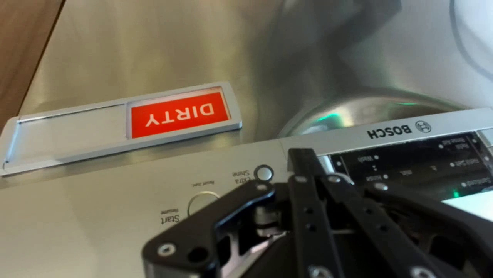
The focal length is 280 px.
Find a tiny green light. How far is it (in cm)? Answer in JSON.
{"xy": [456, 194], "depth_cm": 18.8}
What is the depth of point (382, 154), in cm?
20.1
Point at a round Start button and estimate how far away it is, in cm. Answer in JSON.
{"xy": [201, 199], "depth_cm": 17.9}
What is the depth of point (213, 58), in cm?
28.5
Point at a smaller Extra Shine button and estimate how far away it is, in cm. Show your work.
Pixel: (264, 172)
Edges: (254, 170), (273, 175)
Size in the image = sqrt((273 - 254)**2 + (175 - 170)**2) = 20 px
Real size ~ 1.3 cm
Distance = focal length * real size / size in the image = 280 * 1.3 / 20 = 18.2 cm
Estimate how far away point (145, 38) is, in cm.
30.7
